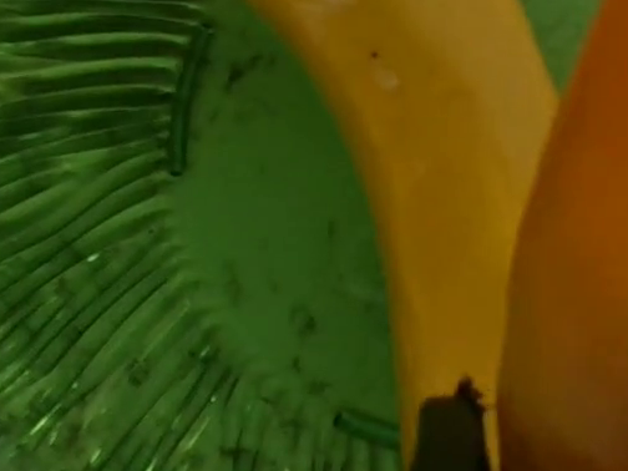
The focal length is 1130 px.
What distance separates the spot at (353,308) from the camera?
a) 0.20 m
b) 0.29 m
a)
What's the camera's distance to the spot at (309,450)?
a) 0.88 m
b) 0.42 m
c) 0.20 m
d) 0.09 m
c)
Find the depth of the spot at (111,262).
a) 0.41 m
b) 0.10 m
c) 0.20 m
c)
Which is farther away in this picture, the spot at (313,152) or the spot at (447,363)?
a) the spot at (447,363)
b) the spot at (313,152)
b)
